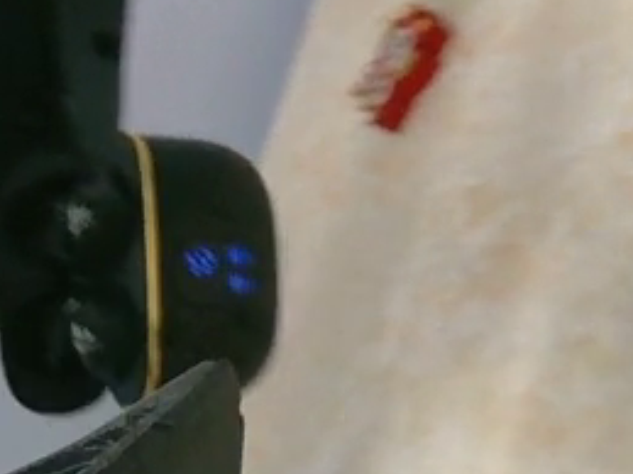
Which is nearer to us in this shot, the charging case at [196, 284] or pixel [465, 431]? The charging case at [196, 284]
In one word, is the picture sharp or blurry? Blurry
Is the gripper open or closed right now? Can't tell from this view
Which one is deeper in the image, pixel [255, 120] or pixel [196, 460]? Pixel [255, 120]
Can you tell how far pixel [59, 140] is from the camera? About 254 mm
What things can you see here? Black earbud case, small red-and-white item, pale surface, gripper tip
